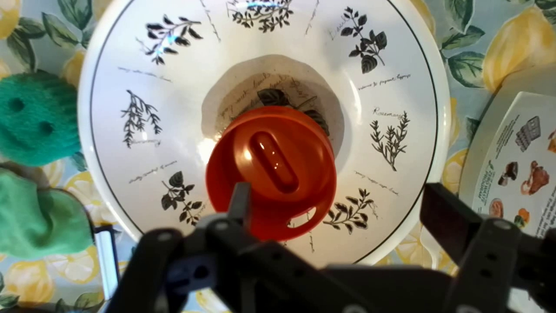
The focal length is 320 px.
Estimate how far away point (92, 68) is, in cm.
27.6
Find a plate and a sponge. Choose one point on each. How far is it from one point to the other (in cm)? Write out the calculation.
Plate: pixel (193, 61), depth ≈ 32.1 cm
Sponge: pixel (39, 134), depth ≈ 33.2 cm
Difference in the image plane ≈ 17.9 cm
Depth difference = 33.2 - 32.1 = 1.1 cm
Distance = √(difference in the image plane² + depth difference²) = √(17.9² + 1.1²) = 17.9 cm
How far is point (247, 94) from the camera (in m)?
0.332
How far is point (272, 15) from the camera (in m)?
0.301
